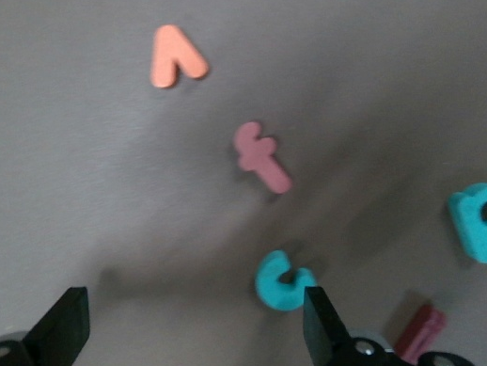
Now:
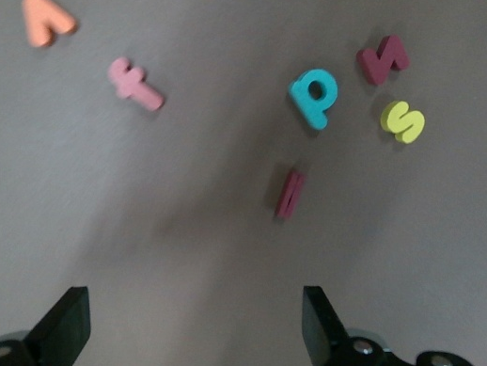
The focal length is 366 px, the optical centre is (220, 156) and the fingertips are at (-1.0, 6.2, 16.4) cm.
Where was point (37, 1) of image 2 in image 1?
[170, 35]
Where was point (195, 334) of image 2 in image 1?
out of view
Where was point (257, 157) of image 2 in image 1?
[386, 277]
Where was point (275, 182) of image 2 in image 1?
[402, 314]
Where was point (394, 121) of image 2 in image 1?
out of view
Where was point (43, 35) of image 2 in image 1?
[168, 75]
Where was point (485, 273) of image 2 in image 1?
out of view
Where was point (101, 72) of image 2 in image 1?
[222, 132]
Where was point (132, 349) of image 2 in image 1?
out of view
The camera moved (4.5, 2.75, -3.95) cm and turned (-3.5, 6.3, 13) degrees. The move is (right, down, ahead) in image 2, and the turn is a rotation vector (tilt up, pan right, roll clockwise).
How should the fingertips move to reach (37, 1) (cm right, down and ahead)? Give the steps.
In image 1: (170, 35)
Lens distortion: small
With the camera's turn undone = (170, 35) rotated by (3.5, -6.3, -13) degrees = (97, 26)
Shift in x = 97 - 37 = 60 px
Pixels from centre = 97 - 220 = -123 px
Depth = (focal length · move right - pixels from centre · move ahead) / shift = (366 · 4.5 - (-123) · (-3.95)) / 60 = (1647 - 485.85) / 60 = 1161.15 / 60 = 19.4 cm
Right of the camera ≈ -9.9 cm
Down from the camera ≈ -8.3 cm
Offset = (right, down, depth) - fingertips = (-9.9, -8.3, 19.4) - (-1.0, 6.2, 16.4) = (-8.9, -14.5, 3.0) cm
Between the fingers? no
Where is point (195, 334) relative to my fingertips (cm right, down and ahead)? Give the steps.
In image 1: out of view, so can't triangulate
Depth by eye ≈ 22.5 cm
Right of the camera = (x - centre x) · depth / focal length = (195 - 220) · 22.5 / 366 = -1.5 cm
Down from the camera = (y - centre y) · depth / focal length = (334 - 156) · 22.5 / 366 = 10.9 cm
Offset = (right, down, depth) - fingertips = (-1.5, 10.9, 22.5) - (-1.0, 6.2, 16.4) = (-0.5, 4.7, 6.1) cm
Between the fingers? no
